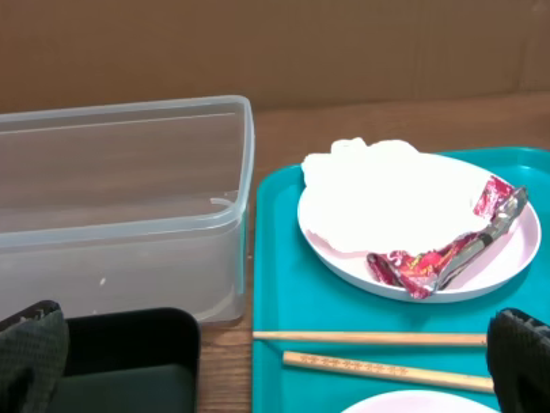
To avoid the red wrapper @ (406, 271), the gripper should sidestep left.
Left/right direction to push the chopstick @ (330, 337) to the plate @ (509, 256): right.
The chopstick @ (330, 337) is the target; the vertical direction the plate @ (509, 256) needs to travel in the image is down.
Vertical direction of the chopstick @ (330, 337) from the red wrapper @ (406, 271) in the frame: down
